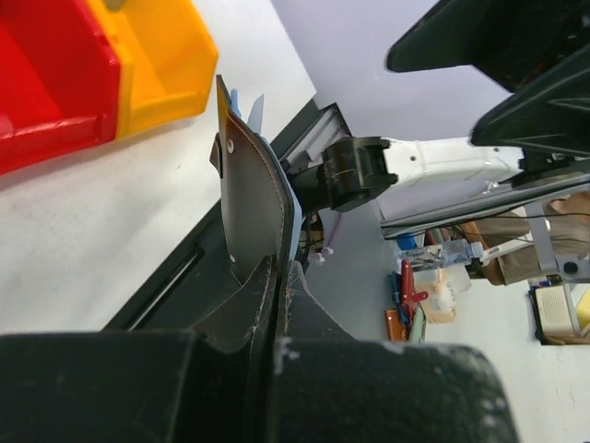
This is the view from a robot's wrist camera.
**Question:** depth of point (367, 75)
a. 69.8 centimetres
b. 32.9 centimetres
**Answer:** a

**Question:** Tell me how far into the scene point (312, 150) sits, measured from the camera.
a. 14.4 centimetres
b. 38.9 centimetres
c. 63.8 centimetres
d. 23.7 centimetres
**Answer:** c

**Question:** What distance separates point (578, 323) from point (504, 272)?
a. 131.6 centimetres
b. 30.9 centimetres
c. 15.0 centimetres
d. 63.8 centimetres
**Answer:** a

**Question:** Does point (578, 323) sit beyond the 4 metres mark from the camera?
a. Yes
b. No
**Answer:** b

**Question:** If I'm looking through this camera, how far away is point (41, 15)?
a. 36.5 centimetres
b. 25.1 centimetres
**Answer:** b

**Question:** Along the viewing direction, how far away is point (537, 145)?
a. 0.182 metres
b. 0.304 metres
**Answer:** a

